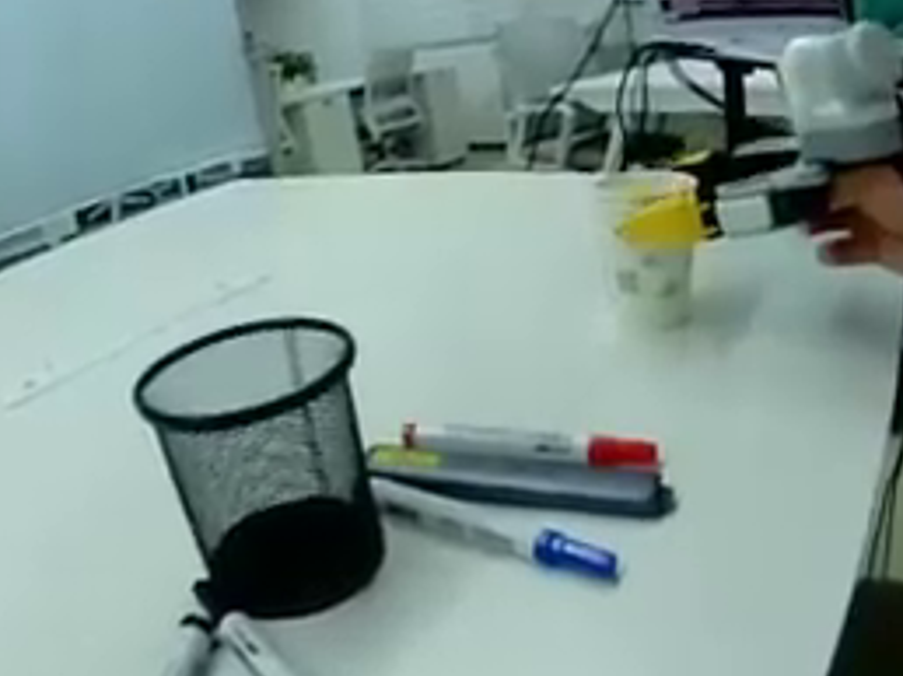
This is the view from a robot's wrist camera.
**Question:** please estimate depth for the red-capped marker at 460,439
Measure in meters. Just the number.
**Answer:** 0.369

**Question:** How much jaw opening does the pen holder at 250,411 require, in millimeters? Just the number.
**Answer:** 72

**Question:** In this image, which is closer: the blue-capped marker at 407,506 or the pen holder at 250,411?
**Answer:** pen holder

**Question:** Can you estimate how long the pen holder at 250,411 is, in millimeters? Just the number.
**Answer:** 125

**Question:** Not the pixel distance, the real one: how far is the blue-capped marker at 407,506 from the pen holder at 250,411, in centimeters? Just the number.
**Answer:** 11.2

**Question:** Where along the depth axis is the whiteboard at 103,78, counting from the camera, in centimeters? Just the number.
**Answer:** 134.0

